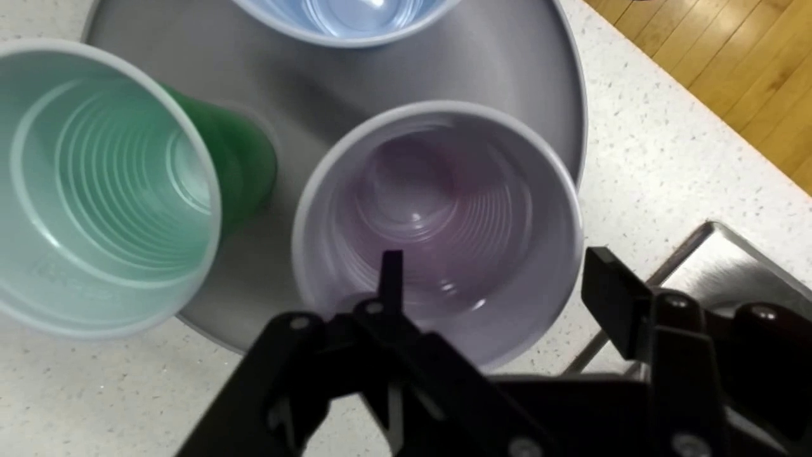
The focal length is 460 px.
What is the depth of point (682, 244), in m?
0.28
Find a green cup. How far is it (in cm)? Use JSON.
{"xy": [139, 169], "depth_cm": 23.0}
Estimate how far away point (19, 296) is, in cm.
15.6
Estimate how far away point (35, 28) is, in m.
0.24
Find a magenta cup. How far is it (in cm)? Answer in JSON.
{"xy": [441, 185], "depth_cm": 23.8}
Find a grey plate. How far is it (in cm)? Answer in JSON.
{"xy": [491, 58], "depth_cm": 24.7}
